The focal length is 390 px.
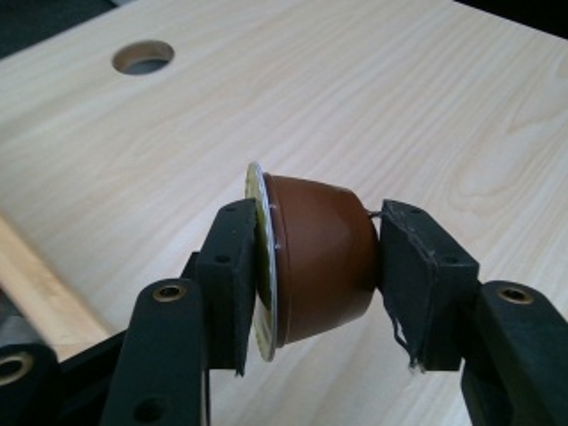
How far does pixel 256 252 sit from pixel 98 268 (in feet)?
0.46

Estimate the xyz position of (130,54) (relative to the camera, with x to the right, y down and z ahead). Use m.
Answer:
(-0.127, -0.131, 0.318)

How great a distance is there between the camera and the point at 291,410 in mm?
159

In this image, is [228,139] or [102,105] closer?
[228,139]

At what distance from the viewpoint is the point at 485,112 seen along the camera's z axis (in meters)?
0.27

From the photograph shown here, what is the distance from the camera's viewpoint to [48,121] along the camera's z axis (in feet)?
0.88

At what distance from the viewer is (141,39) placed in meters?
0.33

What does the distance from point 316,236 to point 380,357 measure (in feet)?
0.35

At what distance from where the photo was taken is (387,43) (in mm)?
321

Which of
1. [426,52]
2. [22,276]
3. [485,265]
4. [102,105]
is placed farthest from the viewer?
[426,52]

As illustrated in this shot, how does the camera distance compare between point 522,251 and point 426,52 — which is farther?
point 426,52

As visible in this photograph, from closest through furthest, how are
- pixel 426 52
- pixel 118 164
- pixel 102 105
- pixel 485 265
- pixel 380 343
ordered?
pixel 380 343 → pixel 485 265 → pixel 118 164 → pixel 102 105 → pixel 426 52

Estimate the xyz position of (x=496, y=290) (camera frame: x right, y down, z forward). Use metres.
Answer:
(0.038, 0.014, 0.067)

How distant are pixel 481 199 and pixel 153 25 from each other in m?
0.30

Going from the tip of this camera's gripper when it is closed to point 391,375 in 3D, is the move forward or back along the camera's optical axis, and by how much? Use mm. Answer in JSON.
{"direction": "forward", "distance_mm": 53}

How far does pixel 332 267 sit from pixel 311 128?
0.18m

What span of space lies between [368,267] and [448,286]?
0.088 ft

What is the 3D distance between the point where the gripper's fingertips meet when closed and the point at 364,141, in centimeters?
15.5

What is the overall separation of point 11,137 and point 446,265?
29.0cm

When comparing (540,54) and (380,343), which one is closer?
(380,343)

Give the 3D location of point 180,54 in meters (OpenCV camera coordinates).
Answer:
(-0.085, -0.129, 0.314)

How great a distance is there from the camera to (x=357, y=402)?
160mm

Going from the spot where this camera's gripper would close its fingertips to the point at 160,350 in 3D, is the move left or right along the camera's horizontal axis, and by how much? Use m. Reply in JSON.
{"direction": "left", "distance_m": 0.028}

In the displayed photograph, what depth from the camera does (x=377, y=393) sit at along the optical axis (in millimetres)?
163

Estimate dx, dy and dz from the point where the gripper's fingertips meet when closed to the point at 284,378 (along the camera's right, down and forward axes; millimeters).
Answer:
(-10, 64, 53)

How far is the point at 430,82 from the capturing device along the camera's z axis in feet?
0.95

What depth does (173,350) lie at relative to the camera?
0.178 feet
